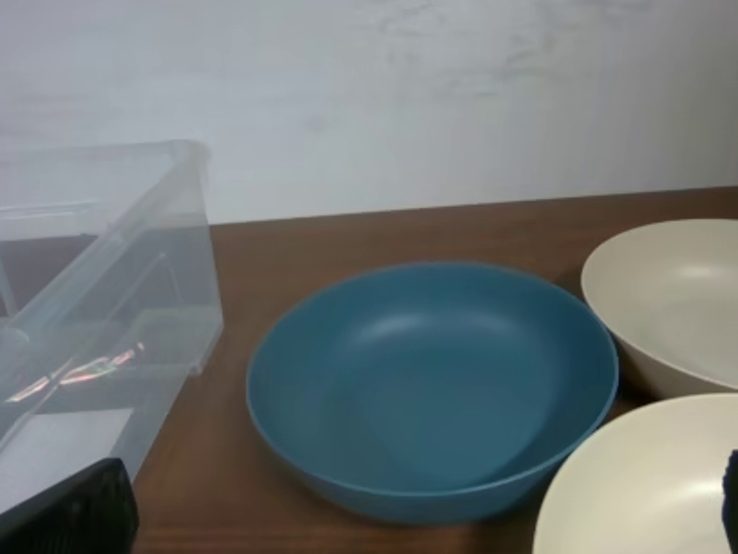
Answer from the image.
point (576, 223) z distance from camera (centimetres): 55
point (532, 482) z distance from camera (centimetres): 26
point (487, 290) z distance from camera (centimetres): 39
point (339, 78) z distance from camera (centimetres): 56
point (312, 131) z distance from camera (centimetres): 58
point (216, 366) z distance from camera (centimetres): 42
